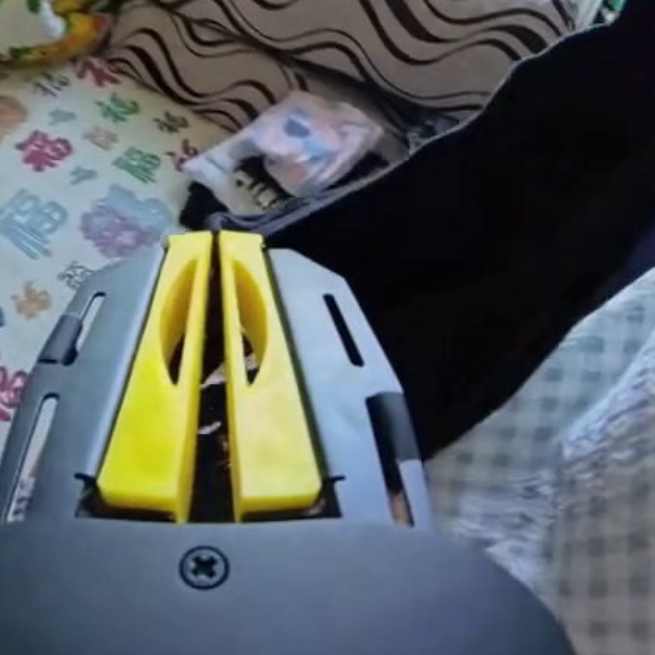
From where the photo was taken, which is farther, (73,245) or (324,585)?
(73,245)

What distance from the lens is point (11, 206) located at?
29.80 inches

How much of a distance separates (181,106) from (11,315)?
2.466 feet

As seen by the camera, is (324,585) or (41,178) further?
(41,178)

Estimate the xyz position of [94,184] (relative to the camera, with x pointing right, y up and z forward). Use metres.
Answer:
(-0.532, 0.317, 0.867)

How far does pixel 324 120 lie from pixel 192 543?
3.127 feet

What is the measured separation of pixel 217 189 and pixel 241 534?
94.3 centimetres

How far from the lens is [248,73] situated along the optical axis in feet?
3.208

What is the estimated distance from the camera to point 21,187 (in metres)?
0.780

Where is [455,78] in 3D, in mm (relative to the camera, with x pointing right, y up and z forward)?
(305, 514, 846)

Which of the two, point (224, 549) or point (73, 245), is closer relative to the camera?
point (224, 549)

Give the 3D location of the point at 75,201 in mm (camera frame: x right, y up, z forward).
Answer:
(-556, 265, 831)

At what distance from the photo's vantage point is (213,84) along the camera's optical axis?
3.306 feet

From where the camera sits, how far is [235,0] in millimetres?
849

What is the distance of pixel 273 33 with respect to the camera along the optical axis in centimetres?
89.0

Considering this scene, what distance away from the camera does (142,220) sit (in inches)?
35.03

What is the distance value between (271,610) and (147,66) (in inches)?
51.24

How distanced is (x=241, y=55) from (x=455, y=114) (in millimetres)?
555

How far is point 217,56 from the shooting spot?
0.962 m

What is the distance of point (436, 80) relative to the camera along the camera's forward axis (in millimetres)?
864

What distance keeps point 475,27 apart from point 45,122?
106.1cm
